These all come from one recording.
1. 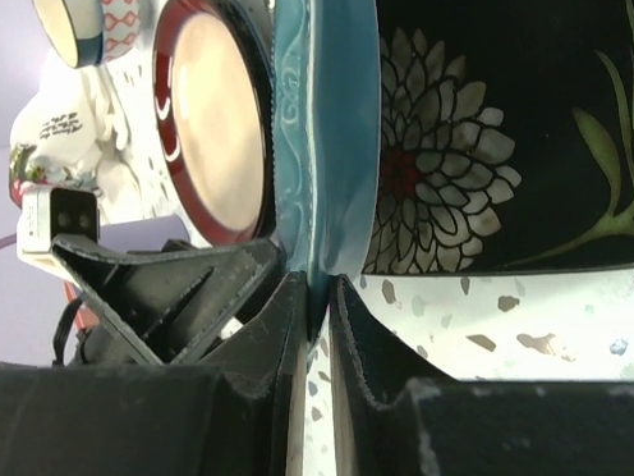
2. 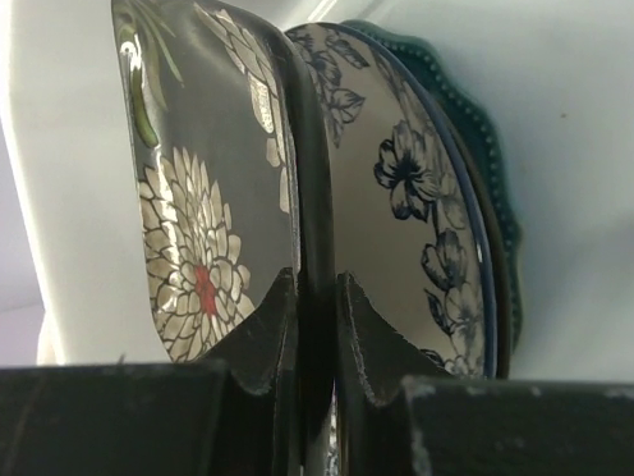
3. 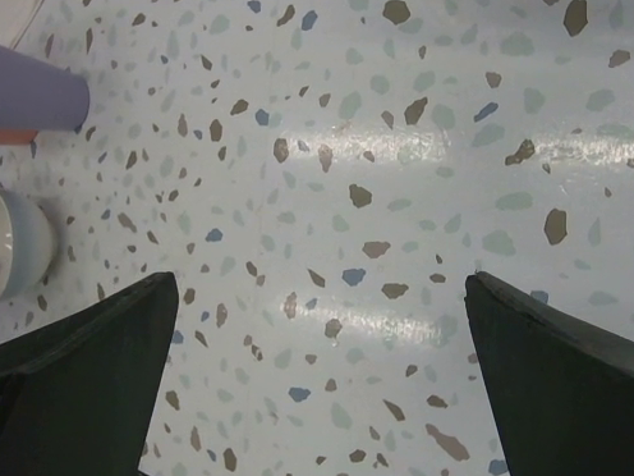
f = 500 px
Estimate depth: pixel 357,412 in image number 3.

358 mm

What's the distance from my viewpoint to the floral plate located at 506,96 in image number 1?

199 mm

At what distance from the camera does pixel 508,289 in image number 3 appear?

122 mm

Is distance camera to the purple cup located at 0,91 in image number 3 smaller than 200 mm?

no

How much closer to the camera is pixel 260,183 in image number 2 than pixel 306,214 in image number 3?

200 mm

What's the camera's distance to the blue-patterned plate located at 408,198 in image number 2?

173 mm

